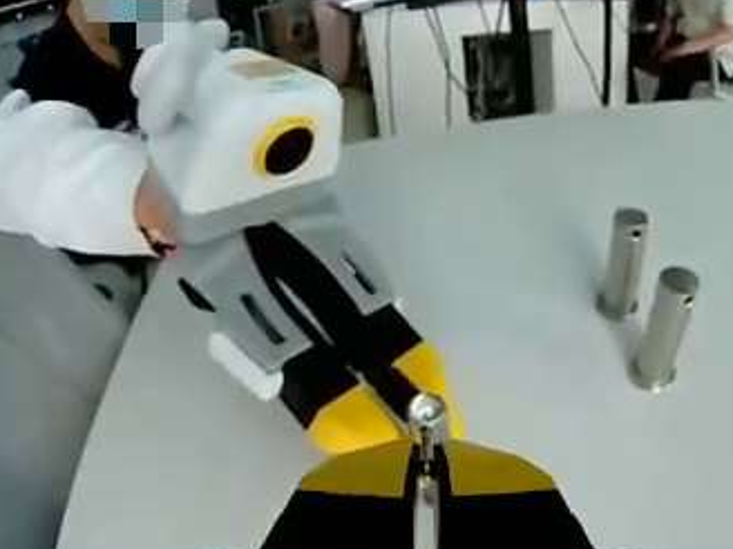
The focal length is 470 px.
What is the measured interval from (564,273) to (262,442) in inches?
8.28

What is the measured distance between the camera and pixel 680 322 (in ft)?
0.584

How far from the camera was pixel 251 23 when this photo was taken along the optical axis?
14.698 ft

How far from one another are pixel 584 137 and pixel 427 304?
0.301 m

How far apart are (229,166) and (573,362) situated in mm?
193

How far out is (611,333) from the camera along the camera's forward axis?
24.0 centimetres

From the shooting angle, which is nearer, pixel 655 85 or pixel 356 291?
pixel 356 291

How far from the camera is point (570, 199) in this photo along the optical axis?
36.1cm

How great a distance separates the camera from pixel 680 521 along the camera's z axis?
146 millimetres

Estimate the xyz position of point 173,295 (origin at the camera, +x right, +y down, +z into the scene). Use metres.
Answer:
(-0.150, 0.018, 0.349)

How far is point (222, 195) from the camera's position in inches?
6.64

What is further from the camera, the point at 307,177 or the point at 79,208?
the point at 79,208

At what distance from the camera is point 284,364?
171mm

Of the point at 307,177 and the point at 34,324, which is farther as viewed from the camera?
the point at 34,324

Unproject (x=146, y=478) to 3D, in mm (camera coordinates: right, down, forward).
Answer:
(-117, 109, 215)

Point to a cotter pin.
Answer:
[425, 458]

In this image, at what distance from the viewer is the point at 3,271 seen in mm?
251

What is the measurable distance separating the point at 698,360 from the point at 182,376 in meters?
0.299
